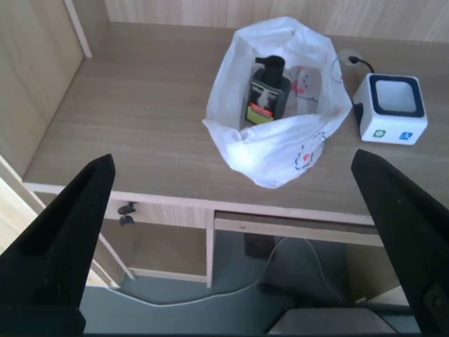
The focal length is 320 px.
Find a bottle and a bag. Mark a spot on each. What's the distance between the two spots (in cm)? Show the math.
Bottle: pixel (271, 85), depth ≈ 49.5 cm
Bag: pixel (269, 150), depth ≈ 43.8 cm
Gap across the image ≈ 10.9 cm
Depth gap = 49.5 - 43.8 = 5.7 cm
Straight-line distance = sqrt(gap across the image^2 + depth gap^2) = sqrt(10.9^2 + 5.7^2) = 12.3 cm
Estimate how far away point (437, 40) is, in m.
0.717
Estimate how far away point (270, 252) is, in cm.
116.0
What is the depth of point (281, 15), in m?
0.702
